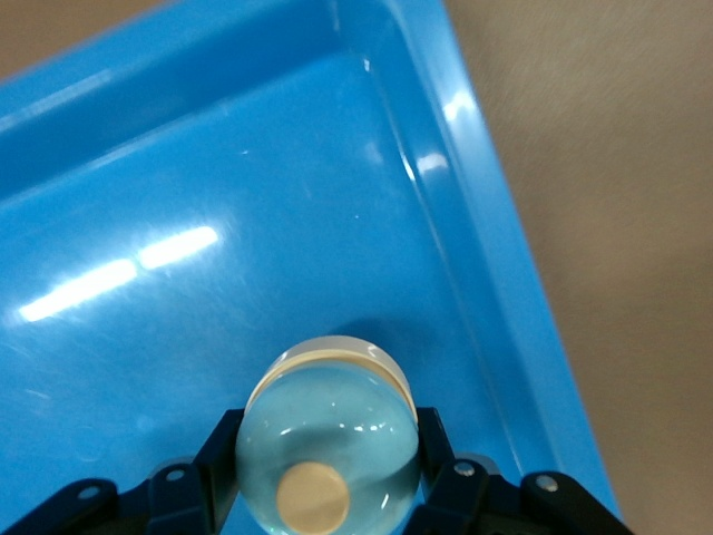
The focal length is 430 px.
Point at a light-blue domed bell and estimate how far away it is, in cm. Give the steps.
Pixel: (330, 429)
Endpoints: (237, 435), (418, 435)
Span in pixels = 418 − 237 = 181 px
Actual span ≈ 5.4 cm
Depth = focal length × actual span / span in pixels = 430 × 5.4 / 181 = 12.8 cm
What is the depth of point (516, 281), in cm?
13.7
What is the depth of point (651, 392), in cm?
16.9
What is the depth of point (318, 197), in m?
0.166
